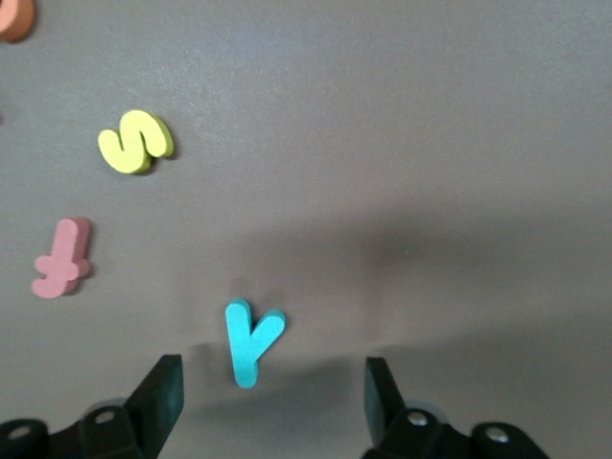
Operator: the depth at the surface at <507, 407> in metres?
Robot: 0.17
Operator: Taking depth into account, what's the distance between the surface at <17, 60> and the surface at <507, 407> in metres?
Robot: 0.24
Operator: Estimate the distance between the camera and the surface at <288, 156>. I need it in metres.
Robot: 0.16
